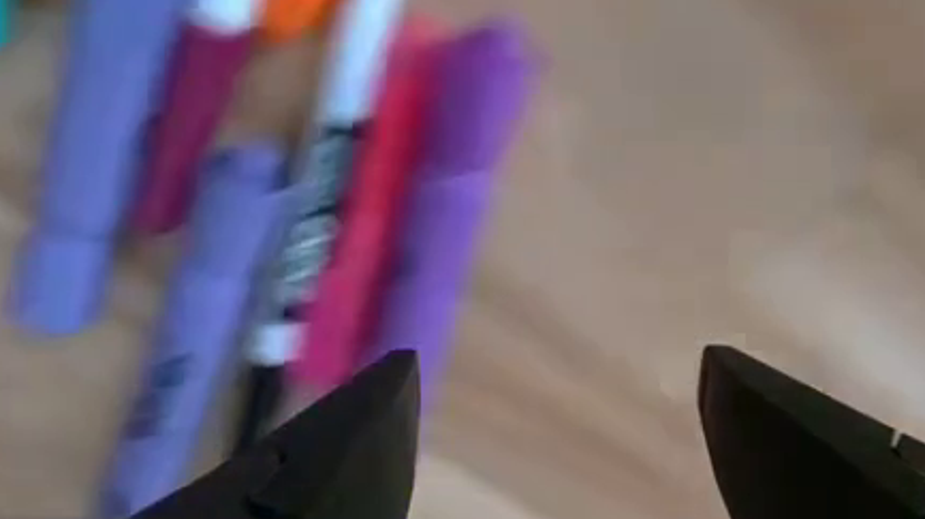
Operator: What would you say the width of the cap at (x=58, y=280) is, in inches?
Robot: about 0.7 inches
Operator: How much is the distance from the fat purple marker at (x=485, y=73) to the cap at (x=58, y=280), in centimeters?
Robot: about 9.9 centimeters
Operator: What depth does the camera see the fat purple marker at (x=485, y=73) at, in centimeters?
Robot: about 12.8 centimeters
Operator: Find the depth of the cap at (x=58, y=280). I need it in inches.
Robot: about 5.6 inches
